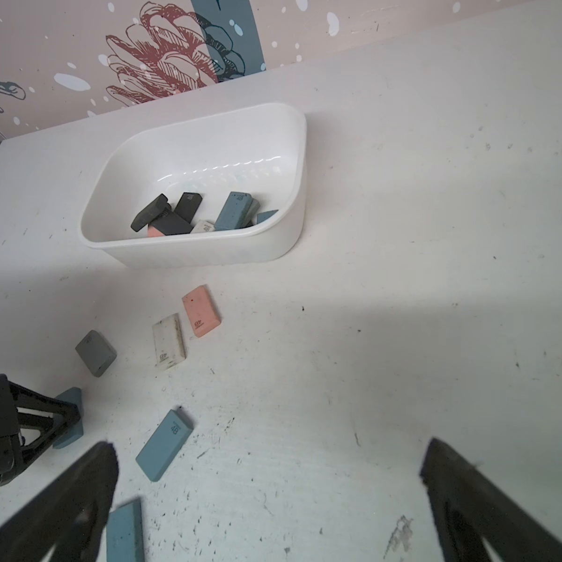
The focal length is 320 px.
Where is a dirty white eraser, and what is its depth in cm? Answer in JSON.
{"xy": [167, 330], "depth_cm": 30.7}
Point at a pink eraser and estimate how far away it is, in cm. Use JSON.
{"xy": [198, 305], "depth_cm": 31.0}
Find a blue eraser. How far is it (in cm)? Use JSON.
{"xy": [167, 439], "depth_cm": 25.7}
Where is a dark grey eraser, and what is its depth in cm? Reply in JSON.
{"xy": [95, 350], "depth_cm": 32.2}
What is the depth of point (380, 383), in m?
0.238
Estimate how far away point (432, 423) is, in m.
0.217
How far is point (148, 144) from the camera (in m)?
0.393
